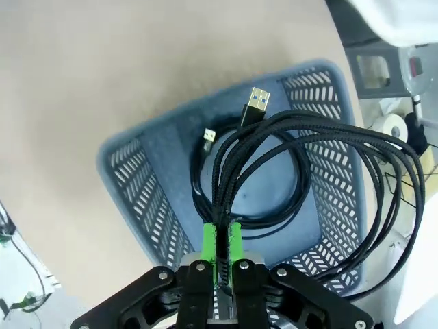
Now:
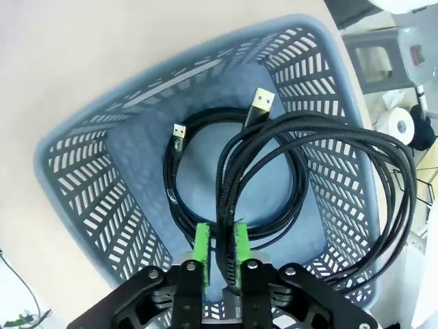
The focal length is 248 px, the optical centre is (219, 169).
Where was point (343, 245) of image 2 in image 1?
[336, 236]
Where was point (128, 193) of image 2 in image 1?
[158, 184]
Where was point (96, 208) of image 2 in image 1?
[140, 196]
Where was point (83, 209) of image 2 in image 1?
[132, 197]
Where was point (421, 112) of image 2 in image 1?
[415, 119]
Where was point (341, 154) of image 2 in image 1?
[339, 163]
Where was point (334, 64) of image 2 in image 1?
[342, 97]
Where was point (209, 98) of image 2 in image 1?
[233, 107]
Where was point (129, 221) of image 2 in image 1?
[160, 208]
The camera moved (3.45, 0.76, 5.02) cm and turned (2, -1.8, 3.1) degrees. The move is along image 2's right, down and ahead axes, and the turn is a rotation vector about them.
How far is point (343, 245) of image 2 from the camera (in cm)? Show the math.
In image 1: (336, 236)
Lens distortion: too large to triangulate
Estimated depth: about 26.6 cm
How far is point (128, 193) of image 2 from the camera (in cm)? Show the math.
In image 1: (158, 184)
Lens distortion: too large to triangulate
Estimated depth: about 26.6 cm
